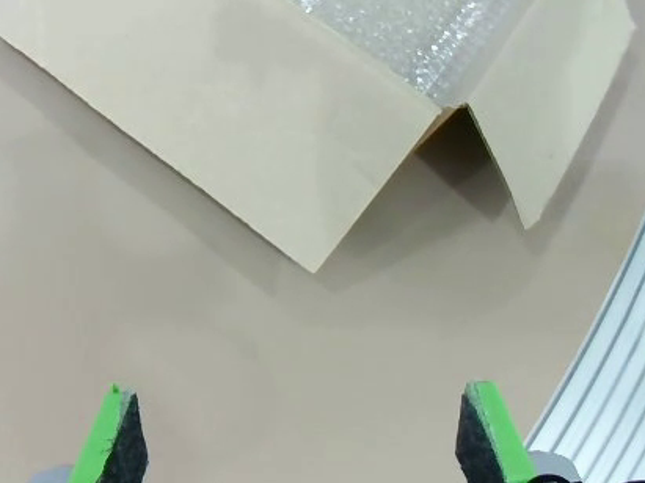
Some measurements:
- the spot at pixel (416, 182) distance to camera: 41.6 cm
- nearer item, the spot at pixel (281, 124) vs the spot at pixel (545, 242): The spot at pixel (281, 124)
- the spot at pixel (504, 107) depth (from camera): 33.0 cm
- the spot at pixel (96, 279) camera range: 36.5 cm
